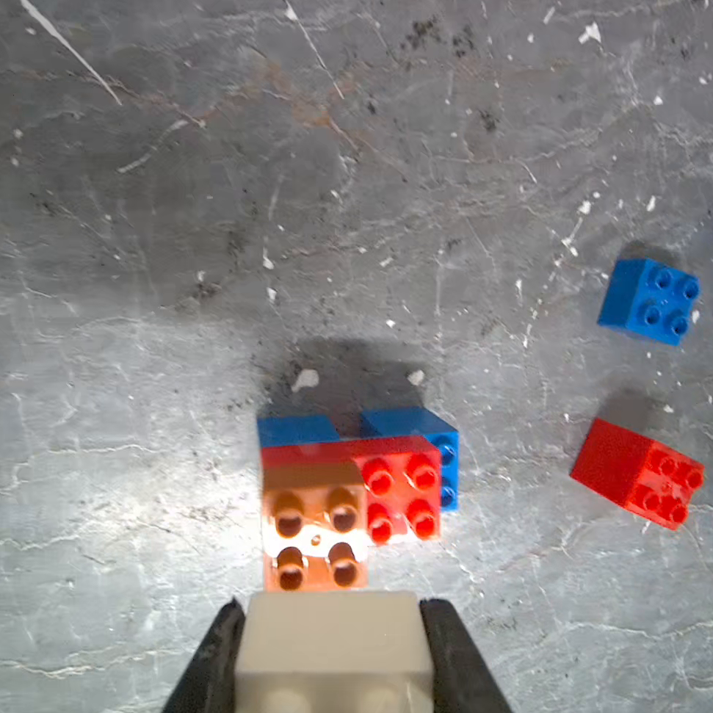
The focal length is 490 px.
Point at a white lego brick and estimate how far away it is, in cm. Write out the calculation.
Position in the image: (332, 658)
Edge pixels: (236, 706), (432, 706)
Span in pixels = 432 - 236 = 196 px
Actual span ≈ 3.0 cm
Distance = focal length · actual span / span in pixels = 490 · 3.0 / 196 = 7.5 cm
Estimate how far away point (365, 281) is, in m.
0.220
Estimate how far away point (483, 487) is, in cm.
24.6
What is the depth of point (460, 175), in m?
0.222
